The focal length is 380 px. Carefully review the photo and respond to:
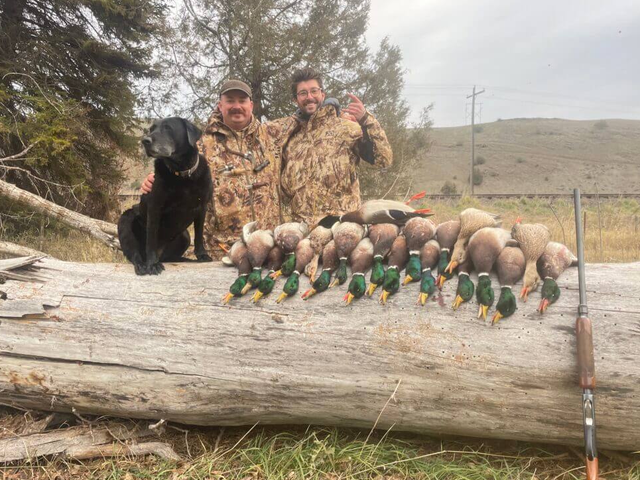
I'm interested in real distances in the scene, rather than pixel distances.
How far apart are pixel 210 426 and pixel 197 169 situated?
1.99m

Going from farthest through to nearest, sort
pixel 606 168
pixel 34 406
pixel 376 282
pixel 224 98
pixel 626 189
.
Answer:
1. pixel 606 168
2. pixel 626 189
3. pixel 224 98
4. pixel 34 406
5. pixel 376 282

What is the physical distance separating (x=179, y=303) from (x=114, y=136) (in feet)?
25.9

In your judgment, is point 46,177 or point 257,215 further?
point 46,177

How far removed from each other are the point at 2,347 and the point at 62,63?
8044mm

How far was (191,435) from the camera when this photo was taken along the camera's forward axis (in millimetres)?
2753

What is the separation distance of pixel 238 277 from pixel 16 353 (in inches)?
63.3

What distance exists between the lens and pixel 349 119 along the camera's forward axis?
4.30 m

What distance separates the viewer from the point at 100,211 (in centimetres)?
902

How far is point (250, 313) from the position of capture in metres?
2.51

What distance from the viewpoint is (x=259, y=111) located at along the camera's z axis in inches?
455

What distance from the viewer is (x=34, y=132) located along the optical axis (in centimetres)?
723

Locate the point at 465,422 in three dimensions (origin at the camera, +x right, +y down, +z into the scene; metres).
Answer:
(0.86, 1.08, 2.24)

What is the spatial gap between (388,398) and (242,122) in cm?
317

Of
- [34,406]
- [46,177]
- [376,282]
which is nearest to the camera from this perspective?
[376,282]

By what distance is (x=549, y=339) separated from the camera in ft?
6.76

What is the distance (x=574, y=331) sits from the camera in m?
2.04

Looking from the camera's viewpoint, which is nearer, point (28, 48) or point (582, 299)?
point (582, 299)

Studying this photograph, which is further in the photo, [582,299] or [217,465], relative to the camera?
[217,465]

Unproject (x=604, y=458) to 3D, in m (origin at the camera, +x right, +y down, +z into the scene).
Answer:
(1.75, 1.34, 2.32)

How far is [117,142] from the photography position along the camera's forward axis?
897cm

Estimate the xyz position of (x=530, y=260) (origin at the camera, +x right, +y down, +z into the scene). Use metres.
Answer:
(1.22, 0.12, 2.19)

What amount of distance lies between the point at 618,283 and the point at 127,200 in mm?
14473
